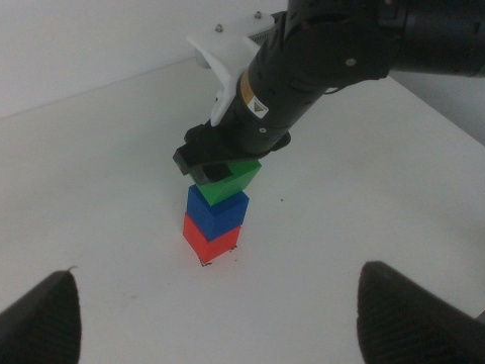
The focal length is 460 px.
The distance from the fingertips to the blue cube @ (218,217) is 14.9in.
